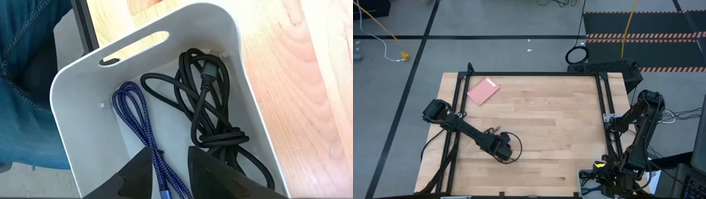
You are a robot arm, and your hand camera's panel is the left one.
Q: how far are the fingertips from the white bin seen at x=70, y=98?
Approx. 100 millimeters
